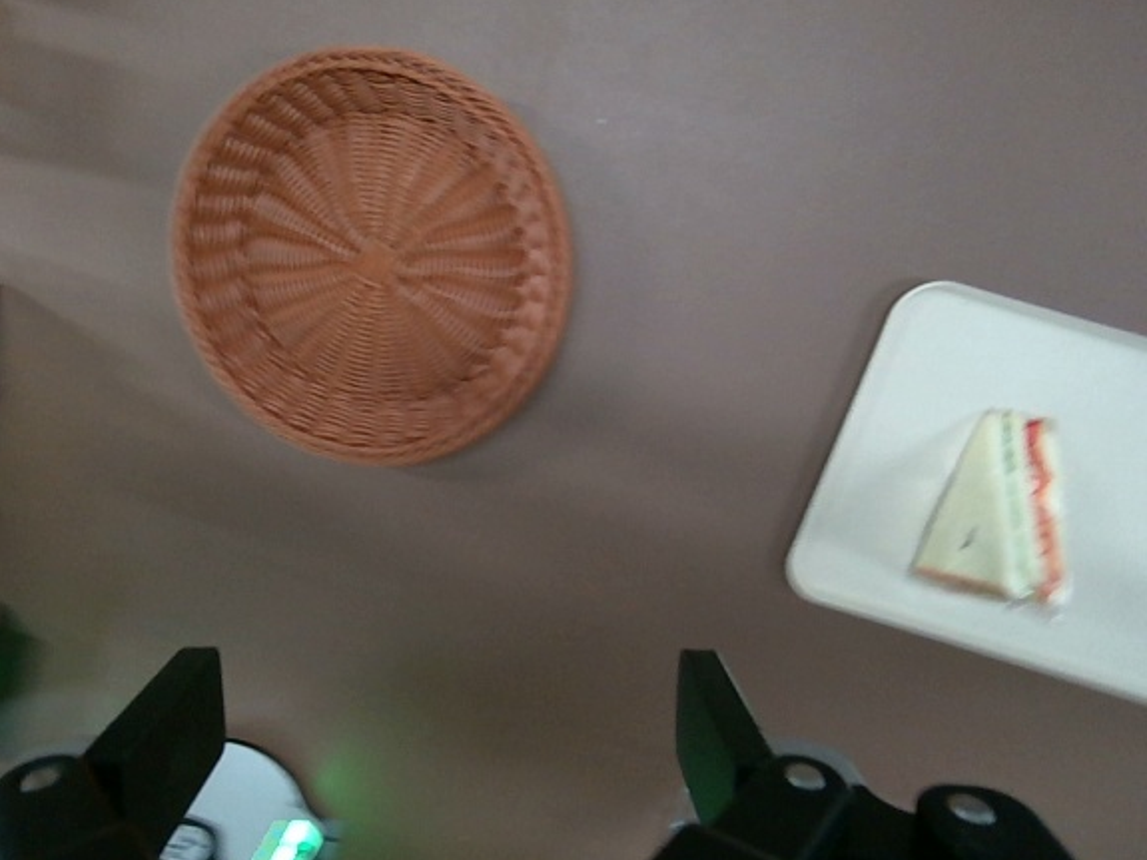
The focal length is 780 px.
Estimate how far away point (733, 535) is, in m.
0.628
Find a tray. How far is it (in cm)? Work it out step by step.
Position in the image: (962, 352)
Edges: (962, 644), (1063, 316)
Apparent span = √((1063 − 962)² + (644 − 316)²) = 343 px
Real span ≈ 26.9 cm
Distance = focal length × real span ÷ apparent span = 780 × 26.9 ÷ 343 = 61.2 cm
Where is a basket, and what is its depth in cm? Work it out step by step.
Position in the image: (374, 238)
Edges: (373, 50), (373, 463)
Apparent span = 463 − 50 = 413 px
Real span ≈ 29.0 cm
Distance = focal length × real span ÷ apparent span = 780 × 29.0 ÷ 413 = 54.8 cm
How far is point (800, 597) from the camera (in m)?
0.634
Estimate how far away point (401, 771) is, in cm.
72.1
